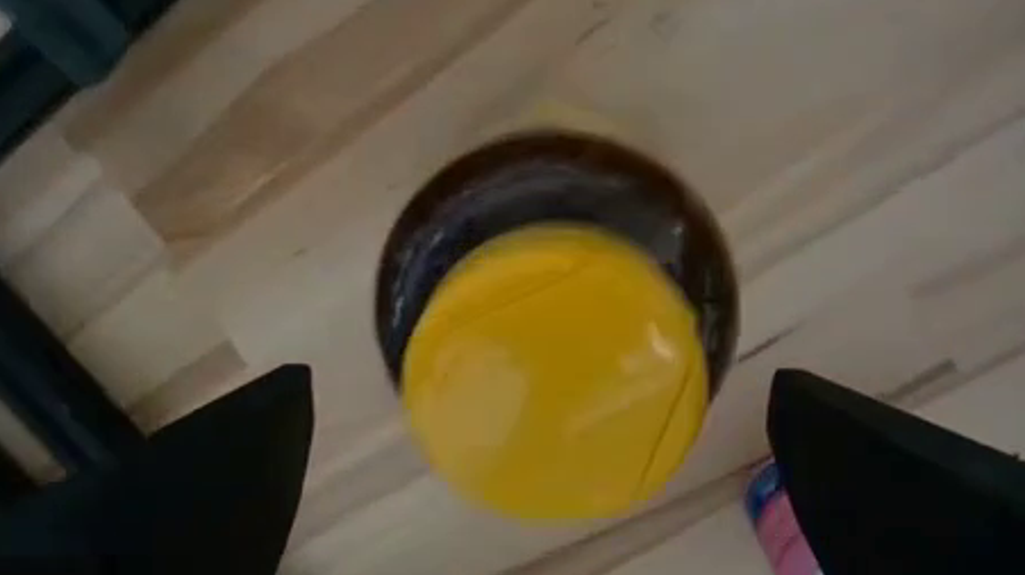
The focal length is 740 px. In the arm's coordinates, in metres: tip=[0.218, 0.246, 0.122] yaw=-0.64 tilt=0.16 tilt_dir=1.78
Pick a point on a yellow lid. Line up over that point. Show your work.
Yellow lid: pixel (553, 369)
Spot straight below the gripper: (557, 408)
Offset right in the picture ≈ 0.000 m
Offset up in the picture ≈ 0.007 m
Picture right, in the arm's axes = (cos(yaw), sin(yaw)) = (cos(-0.64), sin(-0.64)) = (0.802, -0.597)
Picture up, in the arm's axes = (-sin(yaw), cos(yaw)) = (0.597, 0.802)
Move = offset right × picture right + offset up × picture up = 0.000 × (0.802, -0.597) + 0.007 × (0.597, 0.802) = (0.004, 0.006) m
New position = tip + move = (0.218, 0.246) + (0.004, 0.006) = (0.222, 0.252) m
Distance to move = √(0.004² + 0.006²) = 0.007 m
Lined up before the move (within 0.02 m)? 0.007 < 0.02, so yes
